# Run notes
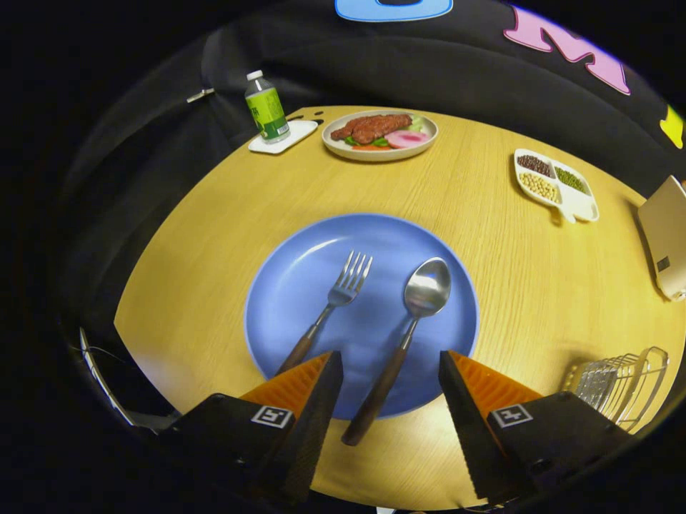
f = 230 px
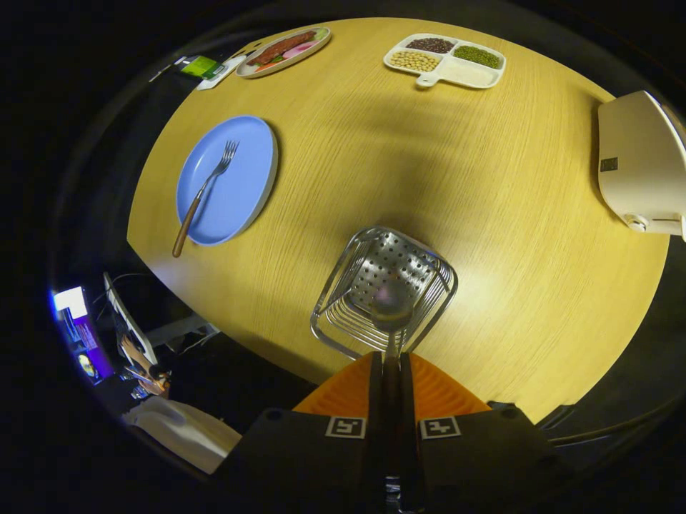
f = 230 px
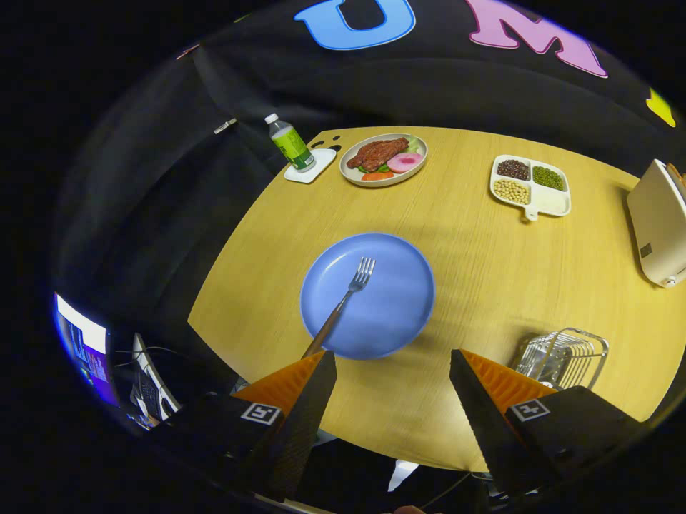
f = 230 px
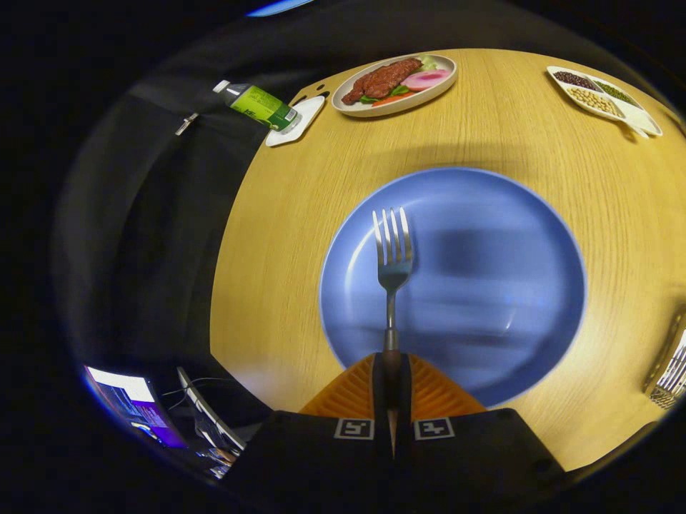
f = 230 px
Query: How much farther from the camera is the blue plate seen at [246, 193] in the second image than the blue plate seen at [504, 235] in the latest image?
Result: 5.4 inches.
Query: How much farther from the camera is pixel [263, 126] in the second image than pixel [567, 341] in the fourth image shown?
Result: 6.8 inches.
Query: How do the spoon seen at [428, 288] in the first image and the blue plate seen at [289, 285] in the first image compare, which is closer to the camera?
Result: The spoon.
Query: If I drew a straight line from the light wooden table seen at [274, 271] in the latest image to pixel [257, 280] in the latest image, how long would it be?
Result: 1.8 inches.
